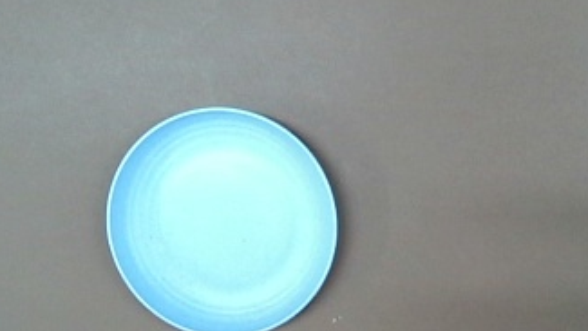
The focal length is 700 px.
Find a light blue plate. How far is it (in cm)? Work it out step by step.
Pixel: (219, 207)
Edge pixels: (107, 223), (335, 223)
Size in pixels = 335 - 107 = 228 px
Physical size ≈ 19.8 cm
Depth = focal length · physical size / size in pixels = 700 · 19.8 / 228 = 60.8 cm
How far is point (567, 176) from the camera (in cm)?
60.7
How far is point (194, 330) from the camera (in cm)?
61.8
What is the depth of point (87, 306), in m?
0.64
